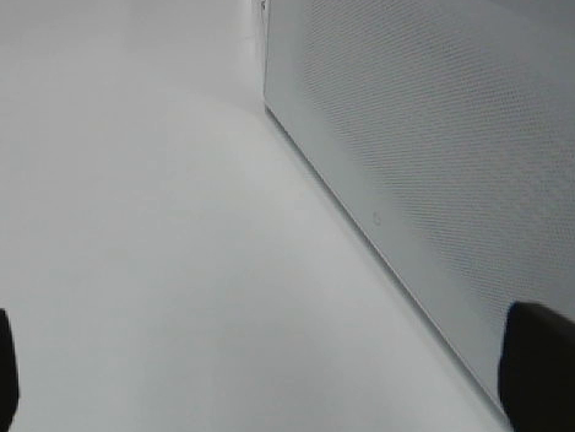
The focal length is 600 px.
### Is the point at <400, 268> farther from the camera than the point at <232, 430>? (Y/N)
Y

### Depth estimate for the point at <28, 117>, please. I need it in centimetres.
Roughly 51.3 cm

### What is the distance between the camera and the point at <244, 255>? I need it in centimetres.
Roughly 43.1 cm

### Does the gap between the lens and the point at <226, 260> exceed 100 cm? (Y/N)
N

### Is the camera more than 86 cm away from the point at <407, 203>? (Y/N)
N

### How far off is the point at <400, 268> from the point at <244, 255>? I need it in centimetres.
Roughly 10.9 cm

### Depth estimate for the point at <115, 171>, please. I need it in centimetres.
Roughly 47.7 cm

